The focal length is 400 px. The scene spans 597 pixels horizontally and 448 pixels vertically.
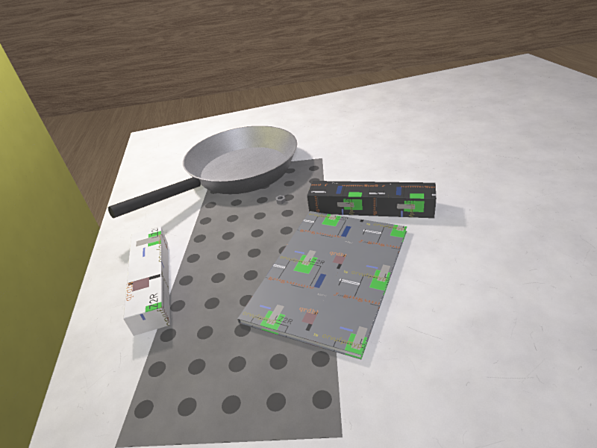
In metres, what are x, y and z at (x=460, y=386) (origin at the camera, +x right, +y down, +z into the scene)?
(0.171, 0.171, 0.421)

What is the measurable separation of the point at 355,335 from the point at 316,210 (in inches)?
10.54

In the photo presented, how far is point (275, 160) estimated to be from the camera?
0.861 meters

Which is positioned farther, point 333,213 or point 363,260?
point 333,213

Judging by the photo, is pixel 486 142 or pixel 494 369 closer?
pixel 494 369

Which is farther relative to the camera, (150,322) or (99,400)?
(150,322)

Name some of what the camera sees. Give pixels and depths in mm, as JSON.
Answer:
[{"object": "box", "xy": [373, 198], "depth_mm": 649}, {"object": "pan", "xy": [226, 163], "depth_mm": 879}, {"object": "book", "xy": [327, 283], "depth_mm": 549}]

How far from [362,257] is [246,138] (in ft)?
1.558

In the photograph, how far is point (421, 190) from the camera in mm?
643

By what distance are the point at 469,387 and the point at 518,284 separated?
6.80 inches

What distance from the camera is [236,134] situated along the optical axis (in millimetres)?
924

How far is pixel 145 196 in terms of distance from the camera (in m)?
0.694

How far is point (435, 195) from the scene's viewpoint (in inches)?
24.75

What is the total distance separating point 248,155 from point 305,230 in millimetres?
322

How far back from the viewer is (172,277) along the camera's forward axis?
2.013 feet

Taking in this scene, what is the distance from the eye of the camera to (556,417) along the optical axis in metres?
0.386

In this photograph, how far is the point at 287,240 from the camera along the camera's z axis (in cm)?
65.0

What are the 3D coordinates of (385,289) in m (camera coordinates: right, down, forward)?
(0.117, 0.088, 0.539)
